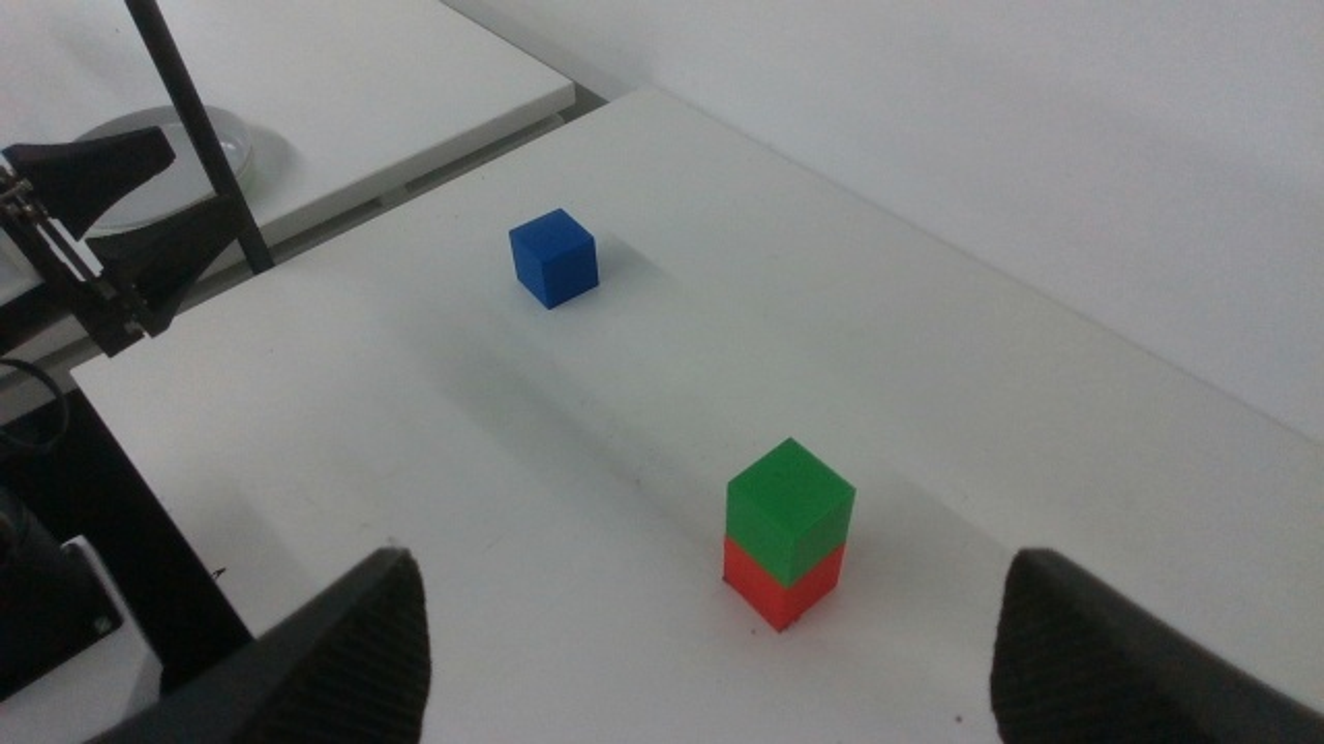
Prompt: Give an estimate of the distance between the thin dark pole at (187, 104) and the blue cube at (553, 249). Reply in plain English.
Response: I get 26.1 cm.

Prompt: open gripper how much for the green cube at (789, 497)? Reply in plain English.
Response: Roughly 6.8 cm.

